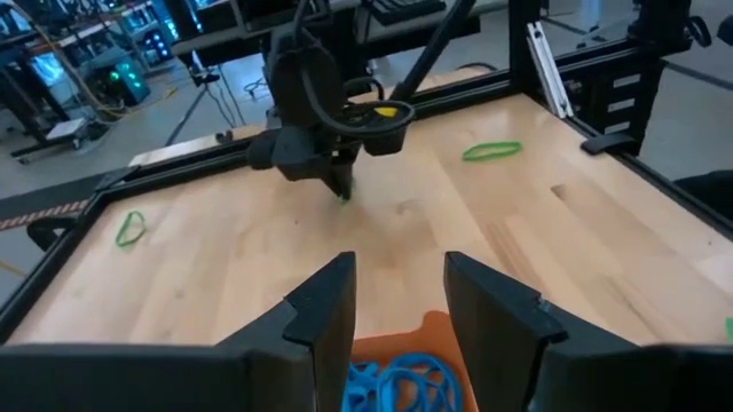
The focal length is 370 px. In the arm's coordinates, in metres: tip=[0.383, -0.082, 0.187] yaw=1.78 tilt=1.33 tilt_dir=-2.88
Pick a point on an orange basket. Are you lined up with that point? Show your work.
Orange basket: at (431, 341)
Where the gripper would land if lowered vertically: below the image
Gap right in the image ~ 0.000 m
Gap up in the image ~ 0.089 m
Image right, in the arm's axes = (cos(yaw), sin(yaw)) = (cos(1.78), sin(1.78)) = (-0.208, 0.978)
Image up, in the arm's axes = (-sin(yaw), cos(yaw)) = (-0.978, -0.208)
Move = gap right * image right + gap up * image up = 0.000 * (-0.208, 0.978) + 0.089 * (-0.978, -0.208) = (-0.087, -0.019) m
New position = tip + move = (0.383, -0.082) + (-0.087, -0.019) = (0.296, -0.101) m
Length of the move = sqrt((-0.087)**2 + (-0.019)**2) = 0.089 m
Lined up (within 0.02 m)? 0.089 >= 0.02, so no
